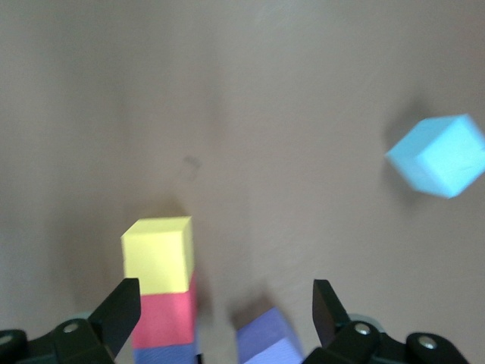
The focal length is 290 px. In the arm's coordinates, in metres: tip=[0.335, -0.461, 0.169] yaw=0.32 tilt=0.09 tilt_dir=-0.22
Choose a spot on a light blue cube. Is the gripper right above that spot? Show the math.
Light blue cube: at (440, 155)
Going straight down, the gripper lands at: (224, 218)
Gap right in the picture ≈ 0.215 m
Gap up in the picture ≈ 0.071 m
Picture right, in the arm's axes = (cos(yaw), sin(yaw)) = (cos(0.32), sin(0.32)) = (0.949, 0.315)
Picture up, in the arm's axes = (-sin(yaw), cos(yaw)) = (-0.315, 0.949)
Move = gap right * picture right + gap up * picture up = 0.215 * (0.949, 0.315) + 0.071 * (-0.315, 0.949) = (0.182, 0.135) m
Target = tip + move = (0.335, -0.461) + (0.182, 0.135) = (0.517, -0.326) m
Length of the move = sqrt(0.182^2 + 0.135^2) = 0.227 m
Lined up (within 0.02 m)? 0.227 >= 0.02, so no
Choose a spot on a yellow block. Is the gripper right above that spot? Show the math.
Yellow block: at (157, 244)
Going straight down, the gripper lands at: (224, 218)
Gap right in the picture ≈ -0.065 m
Gap up in the picture ≈ -0.008 m
Picture right, in the arm's axes = (cos(yaw), sin(yaw)) = (cos(0.32), sin(0.32)) = (0.949, 0.315)
Picture up, in the arm's axes = (-sin(yaw), cos(yaw)) = (-0.315, 0.949)
Move = gap right * picture right + gap up * picture up = -0.065 * (0.949, 0.315) + (-0.008) * (-0.315, 0.949) = (-0.059, -0.028) m
Target = tip + move = (0.335, -0.461) + (-0.059, -0.028) = (0.276, -0.489) m
Length of the move = sqrt((-0.059)^2 + (-0.028)^2) = 0.065 m
Lined up (within 0.02 m)? 0.065 >= 0.02, so no
